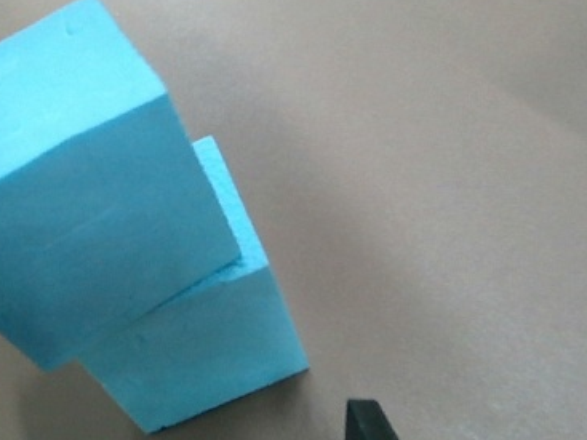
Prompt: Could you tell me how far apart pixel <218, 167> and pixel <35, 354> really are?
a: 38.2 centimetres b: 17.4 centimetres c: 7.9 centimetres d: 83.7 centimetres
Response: c: 7.9 centimetres

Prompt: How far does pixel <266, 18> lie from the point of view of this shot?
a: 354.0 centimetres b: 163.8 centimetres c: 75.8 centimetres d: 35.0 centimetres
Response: d: 35.0 centimetres

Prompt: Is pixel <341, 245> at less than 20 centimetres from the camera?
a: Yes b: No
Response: b: No

